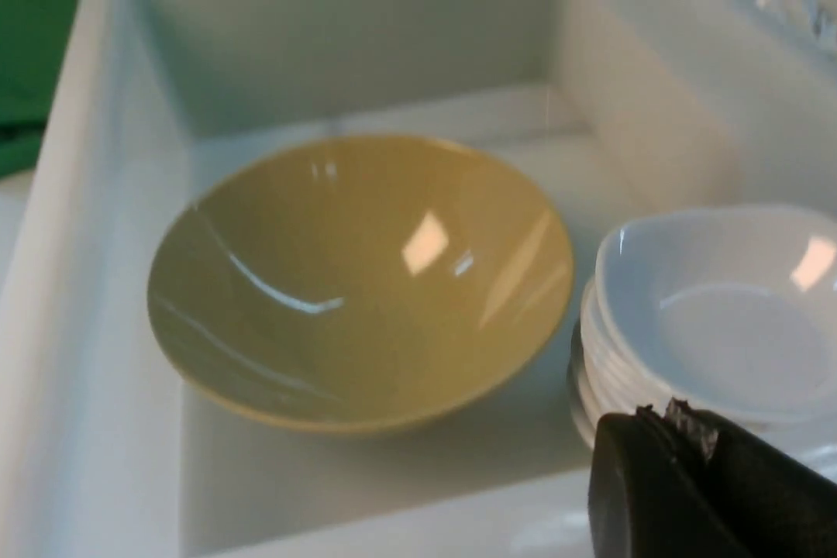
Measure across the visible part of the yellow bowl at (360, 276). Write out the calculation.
Actual span ~ 21.0 cm
Opposite edges: (148, 289), (571, 281)
Apparent span = sqrt((571 - 148)**2 + (289 - 281)**2) = 423 px
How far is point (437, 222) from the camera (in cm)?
44.0
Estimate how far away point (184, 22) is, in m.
0.56
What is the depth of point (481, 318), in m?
0.40
